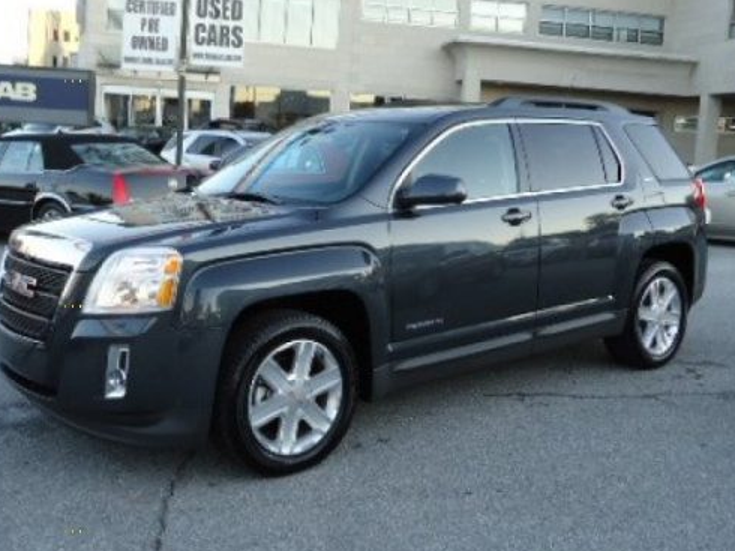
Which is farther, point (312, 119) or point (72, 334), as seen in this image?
point (312, 119)

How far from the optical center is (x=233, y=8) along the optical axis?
12.3 m

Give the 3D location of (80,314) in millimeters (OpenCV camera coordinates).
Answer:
(-1255, 168, 3577)

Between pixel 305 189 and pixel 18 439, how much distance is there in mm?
1962

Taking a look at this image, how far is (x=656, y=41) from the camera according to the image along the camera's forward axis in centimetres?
3475

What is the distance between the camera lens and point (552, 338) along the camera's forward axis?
5003 millimetres

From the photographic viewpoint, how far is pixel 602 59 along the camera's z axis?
105 ft

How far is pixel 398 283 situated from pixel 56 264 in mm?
1634

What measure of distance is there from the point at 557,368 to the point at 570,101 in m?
1.90

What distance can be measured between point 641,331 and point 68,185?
6.96 m

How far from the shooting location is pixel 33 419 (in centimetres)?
449

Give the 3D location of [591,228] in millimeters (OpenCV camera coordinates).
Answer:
(1400, -293, 5099)

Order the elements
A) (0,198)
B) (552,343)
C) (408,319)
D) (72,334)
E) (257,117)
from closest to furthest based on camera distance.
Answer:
1. (72,334)
2. (408,319)
3. (552,343)
4. (0,198)
5. (257,117)

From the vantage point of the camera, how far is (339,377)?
403 centimetres

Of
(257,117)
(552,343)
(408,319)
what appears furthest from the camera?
(257,117)

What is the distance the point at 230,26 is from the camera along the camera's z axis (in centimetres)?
1234

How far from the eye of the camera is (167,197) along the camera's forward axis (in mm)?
4891

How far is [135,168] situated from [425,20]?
25.8 metres

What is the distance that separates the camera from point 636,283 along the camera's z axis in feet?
18.2

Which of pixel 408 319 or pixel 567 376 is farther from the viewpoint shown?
pixel 567 376

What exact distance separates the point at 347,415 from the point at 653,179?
298 cm

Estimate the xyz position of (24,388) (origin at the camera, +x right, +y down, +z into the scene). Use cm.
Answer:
(-161, 52, 386)

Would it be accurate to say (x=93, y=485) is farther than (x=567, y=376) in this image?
No
